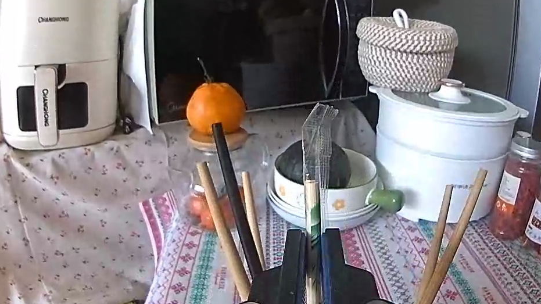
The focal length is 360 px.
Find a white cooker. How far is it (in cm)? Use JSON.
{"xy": [436, 138], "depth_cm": 46.3}
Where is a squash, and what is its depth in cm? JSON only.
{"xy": [216, 101], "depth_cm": 45.3}
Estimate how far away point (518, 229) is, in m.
0.46
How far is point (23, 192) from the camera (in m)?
0.44
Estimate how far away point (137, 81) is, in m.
0.54
